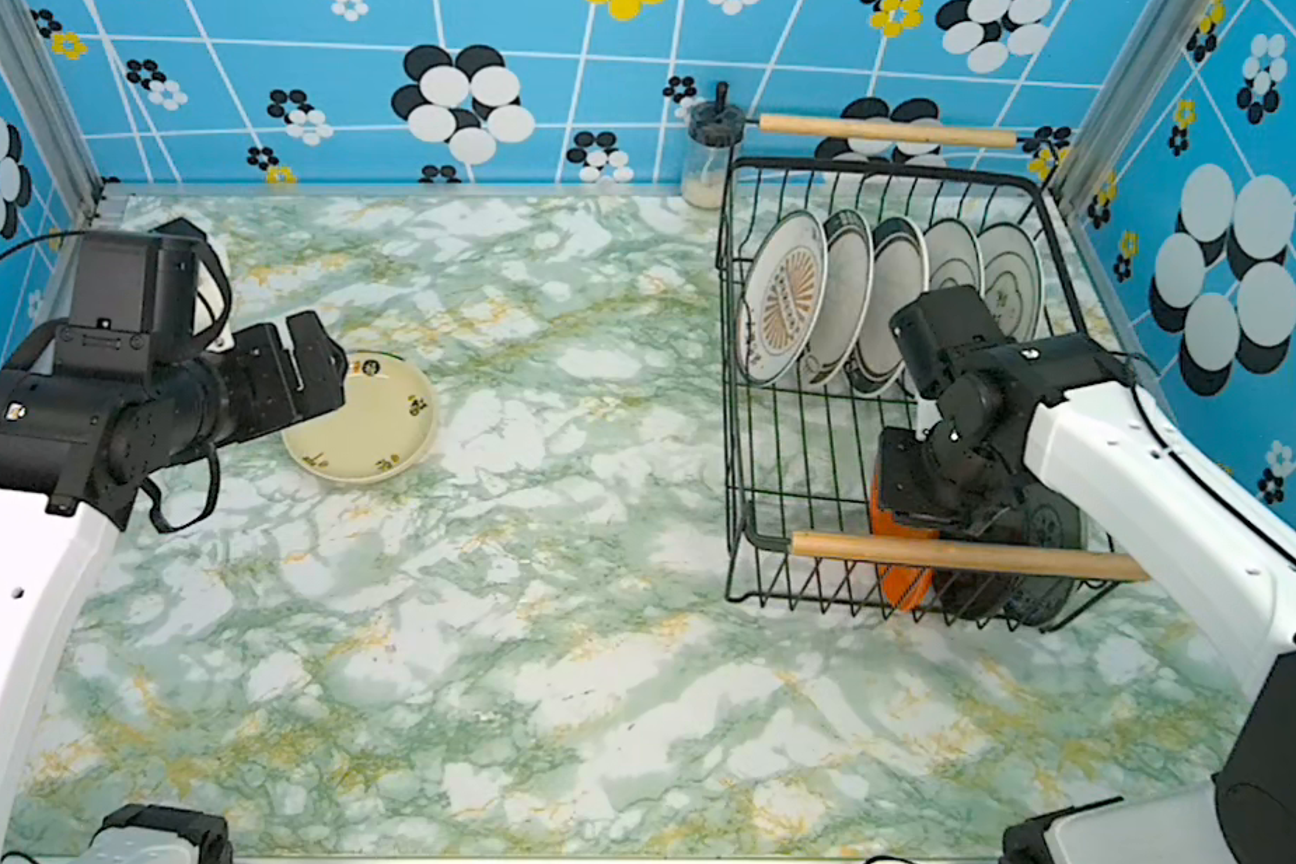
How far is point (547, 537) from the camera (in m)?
0.947
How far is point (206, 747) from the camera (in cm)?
83.6
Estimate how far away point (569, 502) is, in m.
0.975
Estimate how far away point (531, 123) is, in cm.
120.4
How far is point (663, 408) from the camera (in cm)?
104.4
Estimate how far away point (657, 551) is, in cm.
94.5
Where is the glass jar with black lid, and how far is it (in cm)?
(716, 123), 115.3 cm
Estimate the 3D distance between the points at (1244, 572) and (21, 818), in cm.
84.2
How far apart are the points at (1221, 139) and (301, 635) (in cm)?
99.2
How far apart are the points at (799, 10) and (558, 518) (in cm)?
58.4
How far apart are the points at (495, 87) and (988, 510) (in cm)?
67.0
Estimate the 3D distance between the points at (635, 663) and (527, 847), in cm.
17.0
